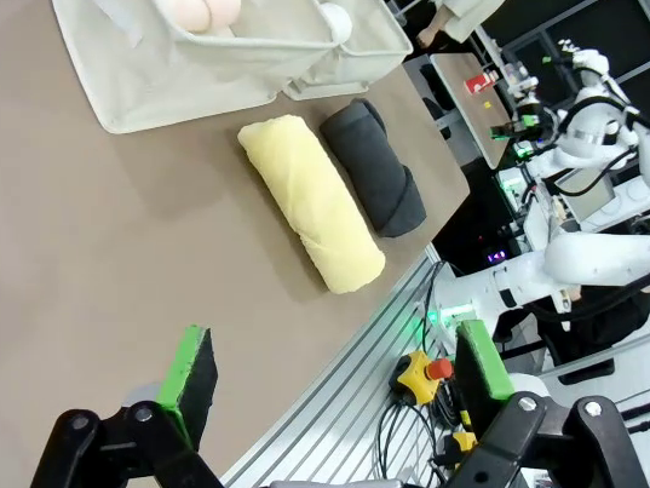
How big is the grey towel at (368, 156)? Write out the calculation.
Physical span ≈ 20.1 cm
Endpoints: (343, 110), (409, 230)
Span in the image = √((409 − 343)² + (230 − 110)²) = 137 px
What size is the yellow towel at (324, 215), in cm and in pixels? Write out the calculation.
Physical span ≈ 21.4 cm
Endpoints: (266, 121), (366, 283)
Span in the image = √((366 − 266)² + (283 − 121)²) = 190 px
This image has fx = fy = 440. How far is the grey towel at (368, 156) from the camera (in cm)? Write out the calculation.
Depth = focal length × physical span ÷ span in the image = 440 × 20.1 ÷ 137 = 64.6 cm
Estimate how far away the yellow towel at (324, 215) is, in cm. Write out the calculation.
Depth = focal length × physical span ÷ span in the image = 440 × 21.4 ÷ 190 = 49.6 cm
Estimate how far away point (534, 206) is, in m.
2.10
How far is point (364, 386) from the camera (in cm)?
72.7
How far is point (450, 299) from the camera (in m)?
0.99
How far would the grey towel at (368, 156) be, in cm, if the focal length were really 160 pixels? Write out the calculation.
Depth = focal length × physical span ÷ span in the image = 160 × 20.1 ÷ 137 = 23.5 cm
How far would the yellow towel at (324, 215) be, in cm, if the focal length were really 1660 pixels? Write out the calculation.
Depth = focal length × physical span ÷ span in the image = 1660 × 21.4 ÷ 190 = 187.0 cm
